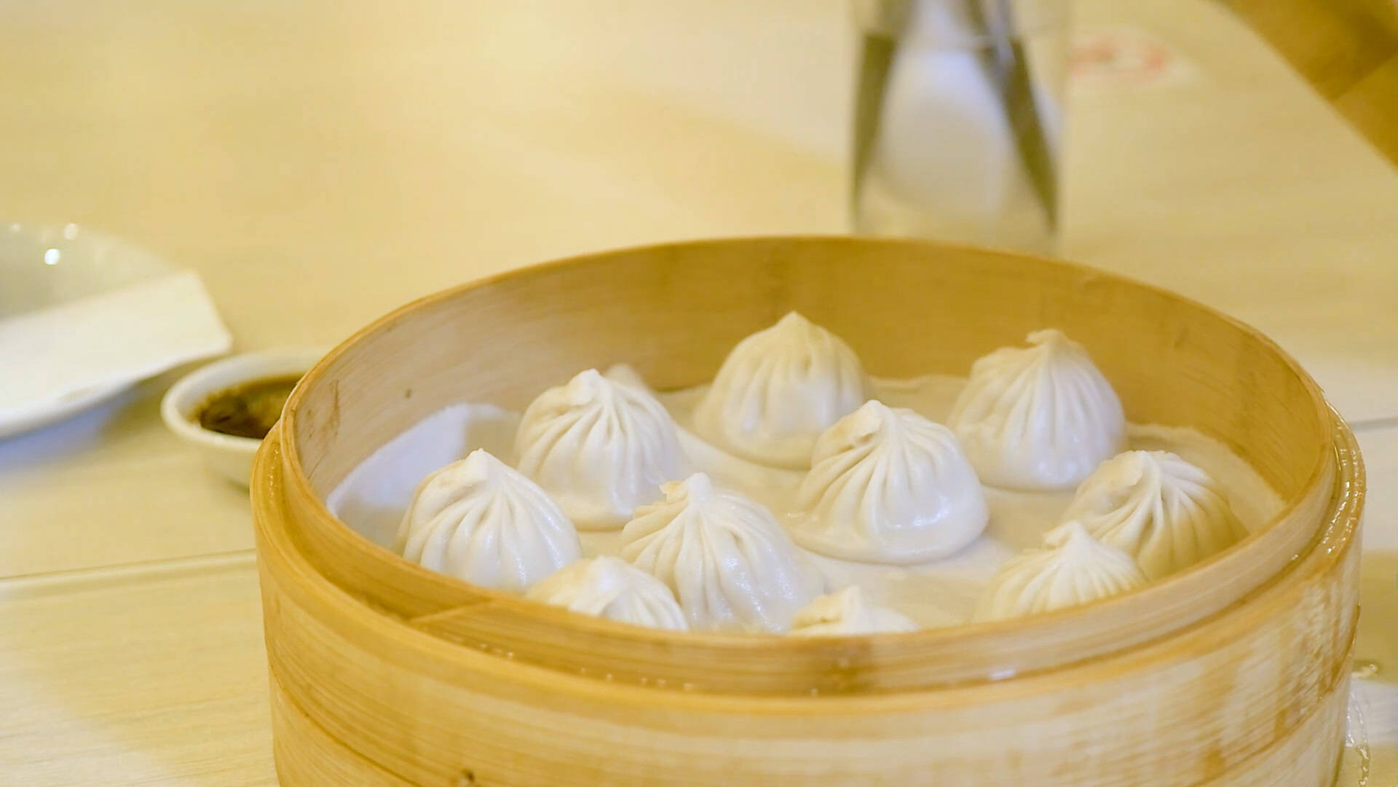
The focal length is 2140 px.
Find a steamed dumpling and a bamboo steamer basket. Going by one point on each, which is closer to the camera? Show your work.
Steamed dumpling: at (890, 490), depth ≈ 53.7 cm
Bamboo steamer basket: at (765, 692), depth ≈ 41.2 cm
Comparison: 41.2 < 53.7
Closer to the camera: bamboo steamer basket
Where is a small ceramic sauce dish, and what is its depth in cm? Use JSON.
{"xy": [234, 405], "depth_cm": 64.8}
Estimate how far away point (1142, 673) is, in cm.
41.8
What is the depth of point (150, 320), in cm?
69.3
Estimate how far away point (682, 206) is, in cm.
84.2
